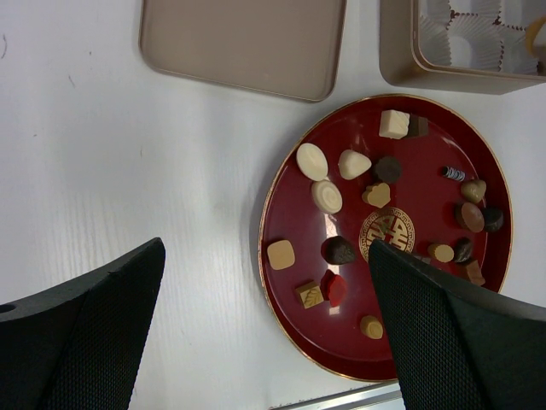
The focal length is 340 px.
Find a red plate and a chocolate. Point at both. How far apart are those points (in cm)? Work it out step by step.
Red plate: at (325, 332), depth ~ 35.6 cm
Chocolate: at (387, 170), depth ~ 34.2 cm
Gap in the image plane ~ 18.2 cm
Depth gap = 35.6 - 34.2 = 1.4 cm
Total distance = sqrt(gap in the image plane**2 + depth gap**2) = sqrt(18.2**2 + 1.4**2) = 18.3 cm
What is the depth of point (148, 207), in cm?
30.6
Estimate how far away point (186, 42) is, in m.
0.303
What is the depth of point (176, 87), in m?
0.305
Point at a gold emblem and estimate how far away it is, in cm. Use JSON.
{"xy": [389, 224], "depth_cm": 36.7}
